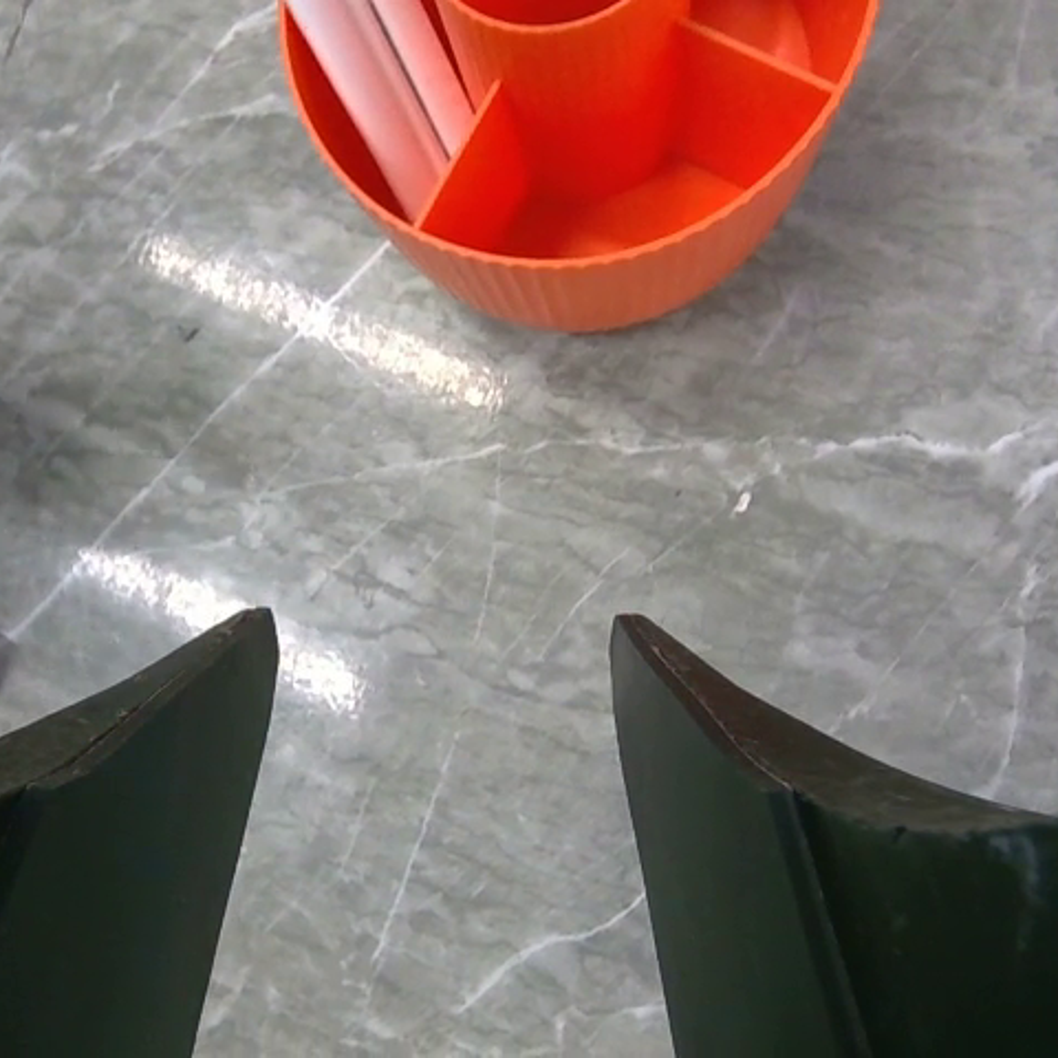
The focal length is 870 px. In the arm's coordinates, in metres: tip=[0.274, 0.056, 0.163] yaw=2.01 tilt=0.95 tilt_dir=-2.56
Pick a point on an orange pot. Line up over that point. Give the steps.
Orange pot: at (644, 137)
Spot straight below the gripper: (546, 605)
Offset right in the picture ≈ 0.036 m
Offset up in the picture ≈ 0.133 m
Picture right, in the arm's axes = (cos(yaw), sin(yaw)) = (cos(2.01), sin(2.01)) = (-0.425, 0.905)
Picture up, in the arm's axes = (-sin(yaw), cos(yaw)) = (-0.905, -0.425)
Move = offset right × picture right + offset up × picture up = 0.036 × (-0.425, 0.905) + 0.133 × (-0.905, -0.425) = (-0.136, -0.024) m
New position = tip + move = (0.274, 0.056) + (-0.136, -0.024) = (0.138, 0.032) m
Distance to move = √((-0.136)² + (-0.024)²) = 0.138 m
Already lined up (within 0.02 m)? 0.138 ≥ 0.02, so no
